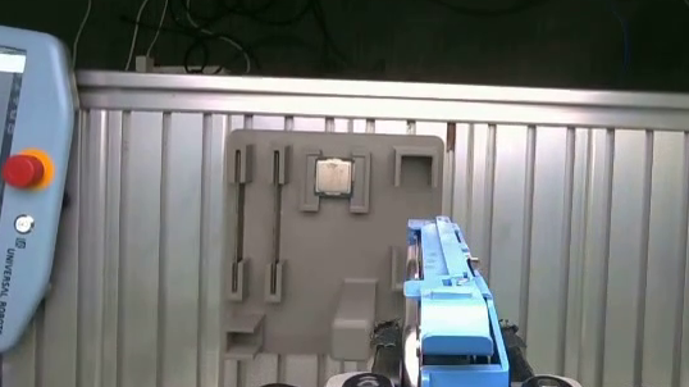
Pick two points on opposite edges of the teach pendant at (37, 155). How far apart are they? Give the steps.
True span ≈ 25.2 cm
Edge pixels: (37, 32), (37, 309)
Span in the image = 309 - 32 = 277 px
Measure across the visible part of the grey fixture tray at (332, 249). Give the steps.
True span ≈ 21.8 cm
Edge pixels: (326, 355), (335, 134)
Span in the image = √((335 - 326)² + (355 - 134)²) = 221 px
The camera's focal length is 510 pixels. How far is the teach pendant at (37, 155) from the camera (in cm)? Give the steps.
Depth = focal length × true span / span in the image = 510 × 25.2 / 277 = 46.4 cm
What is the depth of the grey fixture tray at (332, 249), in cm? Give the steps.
Depth = focal length × true span / span in the image = 510 × 21.8 / 221 = 50.3 cm
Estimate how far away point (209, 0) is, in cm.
131.3
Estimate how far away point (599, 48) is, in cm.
133.5
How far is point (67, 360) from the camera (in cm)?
49.6
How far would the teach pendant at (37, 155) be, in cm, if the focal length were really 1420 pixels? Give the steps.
Depth = focal length × true span / span in the image = 1420 × 25.2 / 277 = 129.2 cm
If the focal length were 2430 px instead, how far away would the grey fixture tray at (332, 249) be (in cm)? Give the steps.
Depth = focal length × true span / span in the image = 2430 × 21.8 / 221 = 239.7 cm
